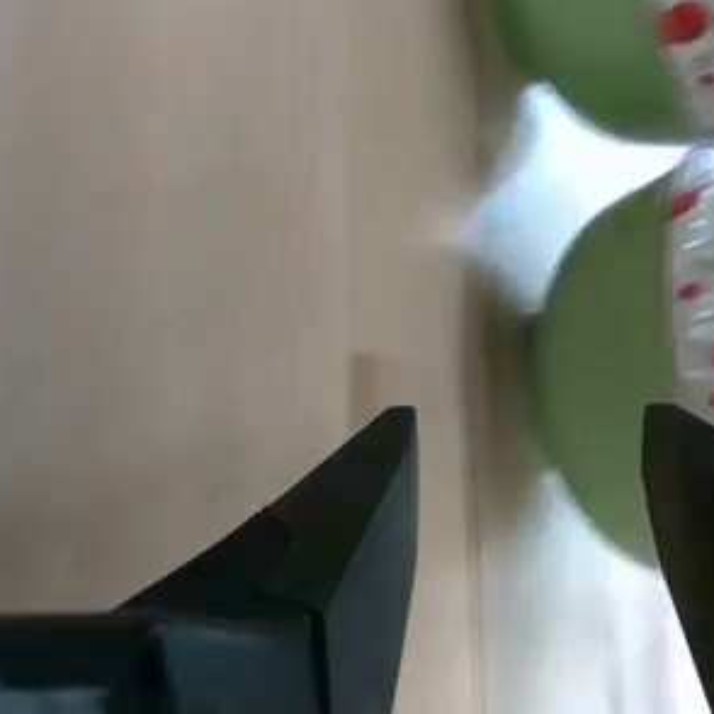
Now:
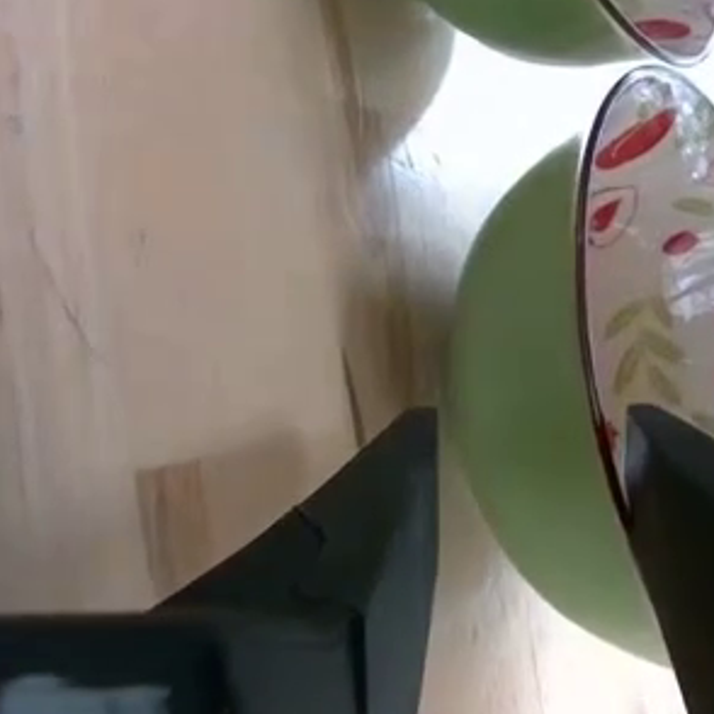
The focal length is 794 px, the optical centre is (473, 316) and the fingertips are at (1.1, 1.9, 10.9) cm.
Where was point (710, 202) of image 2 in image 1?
out of view
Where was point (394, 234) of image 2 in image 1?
[493, 248]
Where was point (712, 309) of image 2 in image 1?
[710, 346]
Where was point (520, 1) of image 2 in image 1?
[620, 86]
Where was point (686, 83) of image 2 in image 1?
out of view
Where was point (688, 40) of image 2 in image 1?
out of view
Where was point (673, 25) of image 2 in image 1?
[711, 127]
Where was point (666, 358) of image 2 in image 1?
[670, 378]
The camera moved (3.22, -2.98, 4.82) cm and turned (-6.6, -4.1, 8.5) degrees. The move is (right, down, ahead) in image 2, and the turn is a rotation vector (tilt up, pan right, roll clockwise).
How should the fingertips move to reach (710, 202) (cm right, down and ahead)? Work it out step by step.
In image 1: out of view, so can't triangulate
Depth: about 18.5 cm
Right of the camera = (x - centre x) * depth / focal length = (710 - 473) * 18.5 / 794 = 5.5 cm
Down from the camera = (y - centre y) * depth / focal length = (202 - 316) * 18.5 / 794 = -2.7 cm
Offset = (right, down, depth) - fingertips = (5.5, -2.7, 18.5) - (1.1, 1.9, 10.9) = (4.4, -4.6, 7.6) cm
Between the fingers? no
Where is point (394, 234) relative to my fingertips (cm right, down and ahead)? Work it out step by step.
In image 1: (493, 248)
Lens distortion: small
Corrected for the turn = (493, 248) rotated by (6.6, 4.1, -8.5) degrees = (533, 148)
Disparity in x = 533 - 394 = 139 px
Pixels from centre = 533 - 473 = 60 px
Depth = (focal length * move right - pixels from centre * move ahead) / disparity = (794 * 3.22 - 60 * 4.82) / 139 = (2556.68 - 289.2) / 139 = 2267.48 / 139 = 16.3 cm
Right of the camera = (x - centre x) * depth / focal length = (394 - 473) * 16.3 / 794 = -1.6 cm
Down from the camera = (y - centre y) * depth / focal length = (234 - 316) * 16.3 / 794 = -1.7 cm
Offset = (right, down, depth) - fingertips = (-1.6, -1.7, 16.3) - (1.1, 1.9, 10.9) = (-2.7, -3.6, 5.4) cm
Between the fingers? no
